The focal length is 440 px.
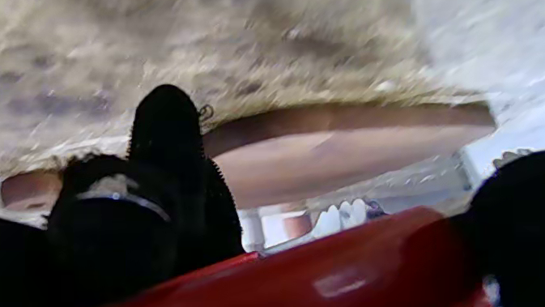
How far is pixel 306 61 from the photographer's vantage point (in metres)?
0.18

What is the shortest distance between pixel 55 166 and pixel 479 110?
27.4cm

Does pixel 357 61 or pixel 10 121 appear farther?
pixel 357 61

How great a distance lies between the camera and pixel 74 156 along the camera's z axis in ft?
0.68

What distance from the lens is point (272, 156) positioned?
0.26 meters

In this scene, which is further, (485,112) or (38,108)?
(485,112)

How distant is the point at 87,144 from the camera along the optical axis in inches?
7.70

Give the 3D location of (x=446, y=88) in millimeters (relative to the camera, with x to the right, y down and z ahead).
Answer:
(89, -34, 268)

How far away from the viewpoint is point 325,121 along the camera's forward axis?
23.8cm

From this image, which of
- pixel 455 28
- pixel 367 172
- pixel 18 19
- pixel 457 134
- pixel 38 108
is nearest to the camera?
pixel 18 19

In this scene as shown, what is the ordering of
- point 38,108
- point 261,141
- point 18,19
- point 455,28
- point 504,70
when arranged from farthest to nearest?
point 504,70
point 261,141
point 455,28
point 38,108
point 18,19

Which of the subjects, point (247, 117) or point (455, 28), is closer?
point (455, 28)

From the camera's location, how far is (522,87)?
0.31m

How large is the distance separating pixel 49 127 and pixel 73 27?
69 millimetres

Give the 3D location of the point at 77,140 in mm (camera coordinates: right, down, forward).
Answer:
(-88, -6, 188)

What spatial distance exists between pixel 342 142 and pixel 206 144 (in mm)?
79

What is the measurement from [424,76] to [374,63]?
4.6 centimetres

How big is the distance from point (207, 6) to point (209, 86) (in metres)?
0.05

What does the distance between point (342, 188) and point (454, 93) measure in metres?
0.20

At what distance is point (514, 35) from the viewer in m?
0.22

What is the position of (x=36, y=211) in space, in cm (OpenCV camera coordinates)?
(-13.1, 3.3, 22.6)

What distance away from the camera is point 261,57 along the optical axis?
6.58 inches

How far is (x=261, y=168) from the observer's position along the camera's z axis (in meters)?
0.28
